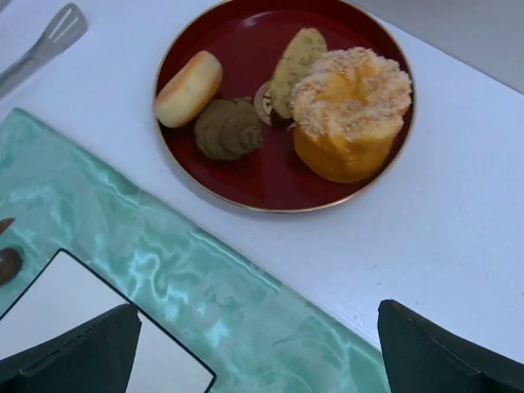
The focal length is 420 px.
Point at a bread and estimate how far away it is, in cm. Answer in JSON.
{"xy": [191, 89], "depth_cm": 42.3}
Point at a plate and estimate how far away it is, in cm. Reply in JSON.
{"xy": [247, 34], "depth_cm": 52.8}
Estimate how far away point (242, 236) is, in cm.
45.6
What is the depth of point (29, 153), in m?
0.480
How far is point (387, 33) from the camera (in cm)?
49.6
